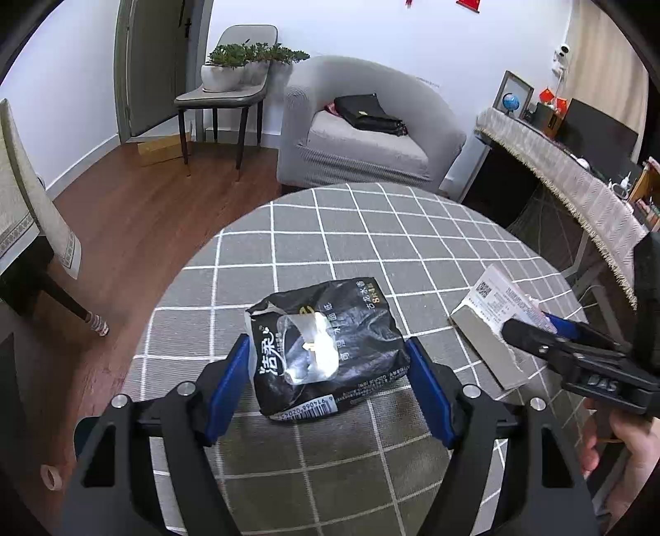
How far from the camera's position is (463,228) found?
0.26 metres

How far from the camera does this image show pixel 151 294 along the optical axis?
2.216 ft

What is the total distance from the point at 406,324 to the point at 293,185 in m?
0.97

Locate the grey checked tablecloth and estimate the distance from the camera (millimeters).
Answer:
(371, 230), 220 millimeters

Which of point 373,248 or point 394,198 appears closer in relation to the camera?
point 373,248

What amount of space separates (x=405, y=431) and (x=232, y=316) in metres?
0.12

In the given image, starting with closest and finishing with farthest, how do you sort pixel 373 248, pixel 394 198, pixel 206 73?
1. pixel 373 248
2. pixel 394 198
3. pixel 206 73

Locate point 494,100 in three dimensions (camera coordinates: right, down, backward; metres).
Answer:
(1.031, -1.065, -1.031)

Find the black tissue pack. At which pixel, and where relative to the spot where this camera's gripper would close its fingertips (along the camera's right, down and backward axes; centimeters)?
(325,351), offset (-0.1, -0.2, 2.7)

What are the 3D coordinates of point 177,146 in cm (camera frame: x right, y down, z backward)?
(-90.5, -76.3, -119.7)

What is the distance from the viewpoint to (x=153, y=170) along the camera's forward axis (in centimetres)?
112.9

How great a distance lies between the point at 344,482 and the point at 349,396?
0.167 ft

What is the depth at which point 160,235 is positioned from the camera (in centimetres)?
84.0

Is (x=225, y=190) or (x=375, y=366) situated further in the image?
(x=225, y=190)

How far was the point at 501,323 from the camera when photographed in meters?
0.15

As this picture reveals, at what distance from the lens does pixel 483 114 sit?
1.10 meters

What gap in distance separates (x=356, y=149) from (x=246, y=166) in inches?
27.49

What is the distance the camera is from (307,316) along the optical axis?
11.3 cm

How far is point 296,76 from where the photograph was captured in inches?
27.88
